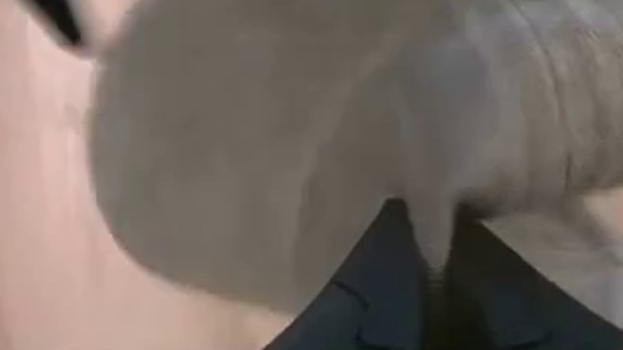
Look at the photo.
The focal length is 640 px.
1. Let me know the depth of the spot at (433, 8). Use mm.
108 millimetres
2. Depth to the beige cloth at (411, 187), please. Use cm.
10.5 centimetres
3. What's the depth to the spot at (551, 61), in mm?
90 millimetres
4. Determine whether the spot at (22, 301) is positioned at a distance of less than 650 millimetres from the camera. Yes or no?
Yes
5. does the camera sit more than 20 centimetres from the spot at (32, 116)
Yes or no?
Yes
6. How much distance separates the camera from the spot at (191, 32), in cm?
14.9 centimetres
